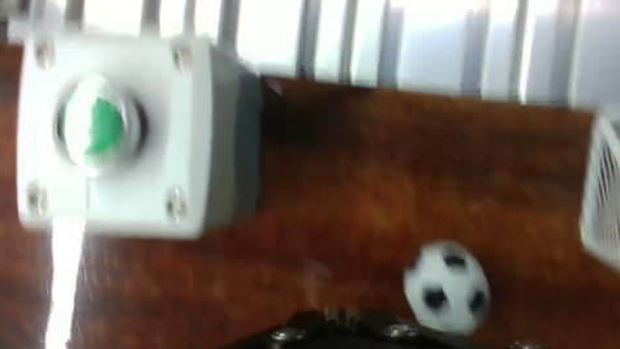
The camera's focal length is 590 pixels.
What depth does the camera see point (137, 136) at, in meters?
0.210 m
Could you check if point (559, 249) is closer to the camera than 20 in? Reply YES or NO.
YES
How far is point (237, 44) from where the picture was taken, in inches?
11.5 in
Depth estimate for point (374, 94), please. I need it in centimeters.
27.7 cm
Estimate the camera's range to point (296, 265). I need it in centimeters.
28.3 cm
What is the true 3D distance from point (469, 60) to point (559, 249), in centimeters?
9.6 cm
